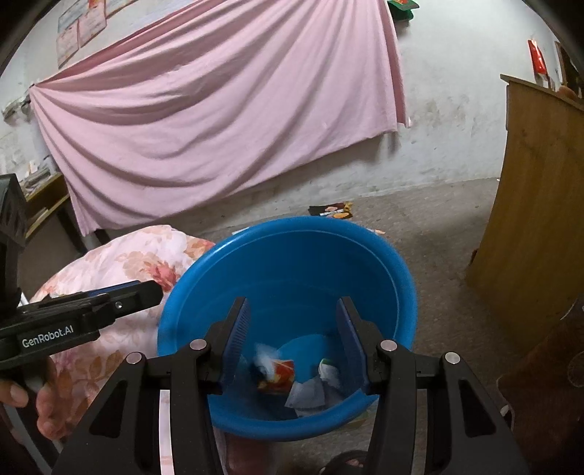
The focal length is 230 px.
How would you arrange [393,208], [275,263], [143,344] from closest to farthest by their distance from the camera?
[143,344]
[275,263]
[393,208]

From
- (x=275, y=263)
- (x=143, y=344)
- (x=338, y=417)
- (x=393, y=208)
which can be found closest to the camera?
(x=338, y=417)

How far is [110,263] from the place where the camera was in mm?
233

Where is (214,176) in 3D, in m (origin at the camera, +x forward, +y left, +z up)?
(0.914, 0.328, 0.292)

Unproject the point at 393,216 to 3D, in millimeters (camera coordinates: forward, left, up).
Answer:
(1022, -511, 131)

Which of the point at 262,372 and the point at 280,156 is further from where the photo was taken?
the point at 280,156

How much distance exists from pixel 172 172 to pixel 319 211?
0.747m

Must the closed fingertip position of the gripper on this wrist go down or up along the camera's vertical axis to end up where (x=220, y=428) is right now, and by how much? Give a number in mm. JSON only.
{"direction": "down", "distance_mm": 104}

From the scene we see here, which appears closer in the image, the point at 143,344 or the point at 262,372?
the point at 143,344

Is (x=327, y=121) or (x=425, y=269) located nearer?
(x=425, y=269)

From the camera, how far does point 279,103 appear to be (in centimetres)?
79.2

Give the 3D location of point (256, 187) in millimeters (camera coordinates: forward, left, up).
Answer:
(1080, 167, 274)

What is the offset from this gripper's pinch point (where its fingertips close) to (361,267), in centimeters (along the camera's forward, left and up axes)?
(13.3, -8.6, 0.8)

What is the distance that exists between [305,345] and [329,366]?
0.076 meters

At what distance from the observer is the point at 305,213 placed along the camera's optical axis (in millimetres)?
1159

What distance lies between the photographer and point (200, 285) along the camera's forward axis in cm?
27.1

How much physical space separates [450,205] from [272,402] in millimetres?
1259

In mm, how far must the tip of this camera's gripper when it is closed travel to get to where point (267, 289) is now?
228

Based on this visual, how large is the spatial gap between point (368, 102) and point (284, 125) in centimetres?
39.1

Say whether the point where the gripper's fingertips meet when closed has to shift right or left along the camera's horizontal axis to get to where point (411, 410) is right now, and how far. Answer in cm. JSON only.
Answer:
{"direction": "right", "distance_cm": 3.3}

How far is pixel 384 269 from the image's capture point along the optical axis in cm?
21.8

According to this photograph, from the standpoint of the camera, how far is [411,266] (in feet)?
2.515

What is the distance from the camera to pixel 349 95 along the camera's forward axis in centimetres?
78.2

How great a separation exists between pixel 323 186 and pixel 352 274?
905 mm

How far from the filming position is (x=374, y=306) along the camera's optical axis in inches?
9.32

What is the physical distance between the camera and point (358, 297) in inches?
11.10

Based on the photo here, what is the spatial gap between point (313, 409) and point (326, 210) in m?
0.976
